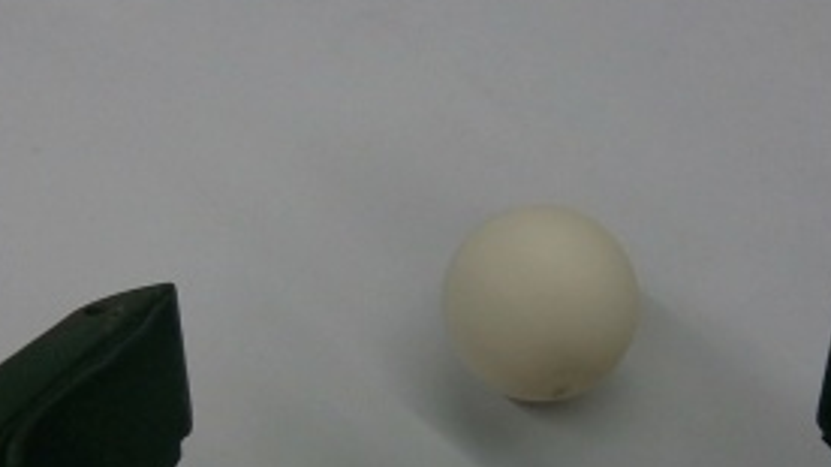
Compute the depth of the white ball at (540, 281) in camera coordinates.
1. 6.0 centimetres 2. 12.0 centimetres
2.
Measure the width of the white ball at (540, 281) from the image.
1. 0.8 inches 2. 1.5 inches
2.
